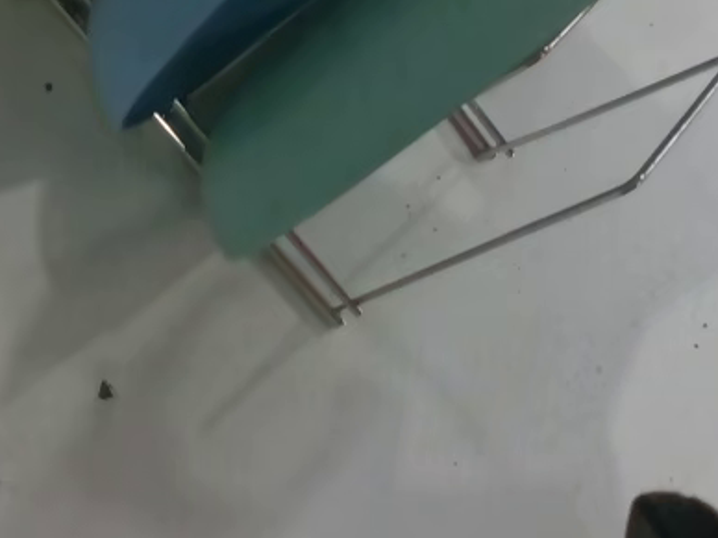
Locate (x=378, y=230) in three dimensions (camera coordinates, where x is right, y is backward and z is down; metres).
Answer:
(0.006, -0.327, -0.011)

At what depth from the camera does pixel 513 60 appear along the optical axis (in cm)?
17.9

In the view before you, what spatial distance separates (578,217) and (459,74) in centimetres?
20.3

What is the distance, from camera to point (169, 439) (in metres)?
0.274

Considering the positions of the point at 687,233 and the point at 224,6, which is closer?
the point at 224,6

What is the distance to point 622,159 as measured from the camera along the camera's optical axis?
1.285 feet

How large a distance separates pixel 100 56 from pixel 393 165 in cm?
13.6

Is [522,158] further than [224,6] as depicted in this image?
Yes

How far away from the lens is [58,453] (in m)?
0.258

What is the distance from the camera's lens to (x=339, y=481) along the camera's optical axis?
0.986ft

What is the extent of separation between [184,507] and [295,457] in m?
0.035

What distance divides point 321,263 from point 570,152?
11.1cm

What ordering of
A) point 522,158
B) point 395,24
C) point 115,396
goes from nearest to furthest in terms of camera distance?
point 395,24, point 115,396, point 522,158

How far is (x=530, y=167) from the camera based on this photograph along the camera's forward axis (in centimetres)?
36.6

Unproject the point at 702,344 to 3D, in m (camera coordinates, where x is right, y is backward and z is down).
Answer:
(0.116, -0.395, 0.026)

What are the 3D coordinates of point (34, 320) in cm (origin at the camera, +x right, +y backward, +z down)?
(-7.6, -26.1, 1.2)

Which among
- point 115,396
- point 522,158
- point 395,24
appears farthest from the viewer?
point 522,158

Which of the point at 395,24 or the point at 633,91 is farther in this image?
the point at 633,91

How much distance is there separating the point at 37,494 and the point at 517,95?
0.658ft

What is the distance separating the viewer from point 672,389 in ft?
1.254

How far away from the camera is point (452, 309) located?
33.6 cm

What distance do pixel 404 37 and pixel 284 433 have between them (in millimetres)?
143

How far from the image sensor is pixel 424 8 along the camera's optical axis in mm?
175
